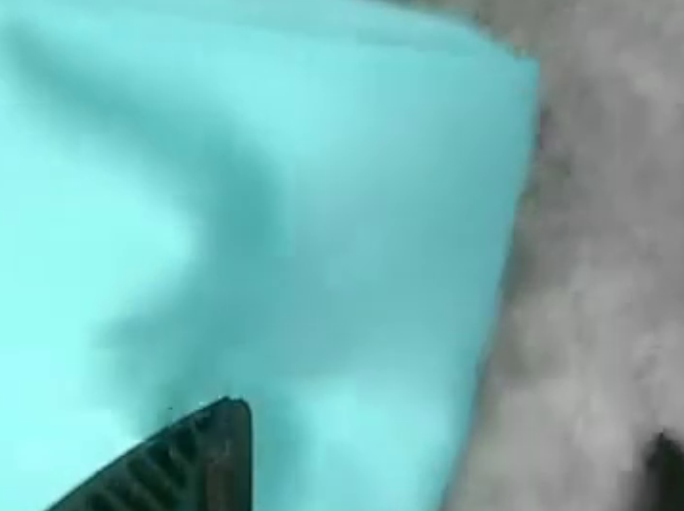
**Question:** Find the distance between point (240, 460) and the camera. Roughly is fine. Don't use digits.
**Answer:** Twelve centimetres

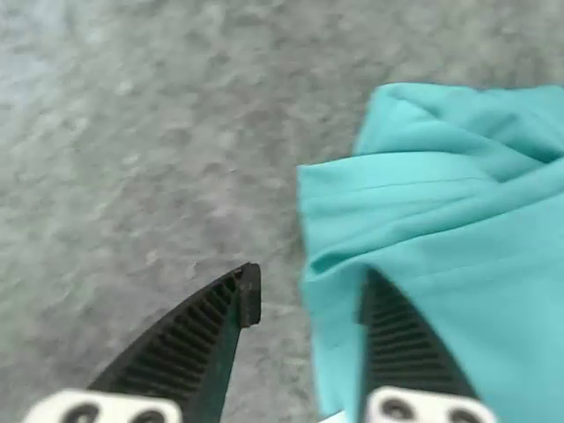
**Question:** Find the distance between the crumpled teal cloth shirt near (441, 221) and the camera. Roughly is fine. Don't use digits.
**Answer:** Thirteen centimetres

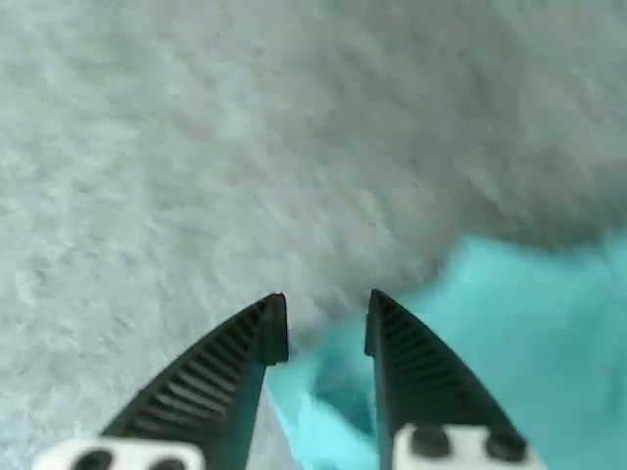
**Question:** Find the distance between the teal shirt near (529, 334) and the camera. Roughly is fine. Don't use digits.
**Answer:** Eighteen centimetres

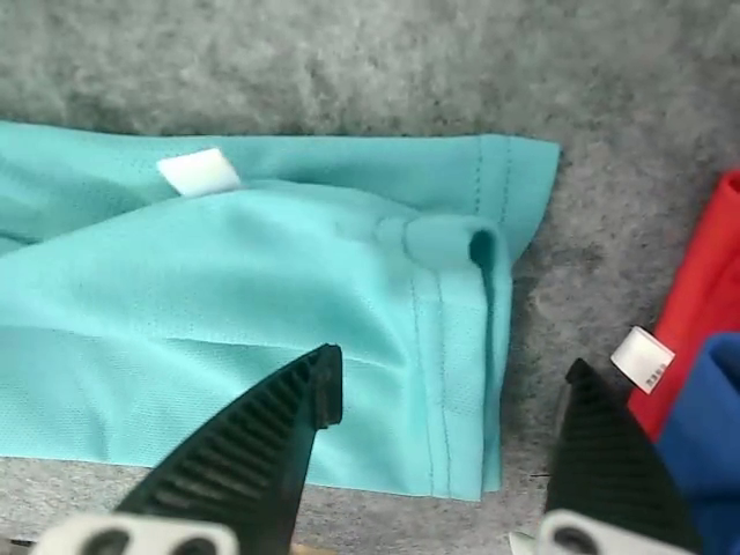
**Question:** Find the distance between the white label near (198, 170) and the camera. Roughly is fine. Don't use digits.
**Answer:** Thirteen centimetres

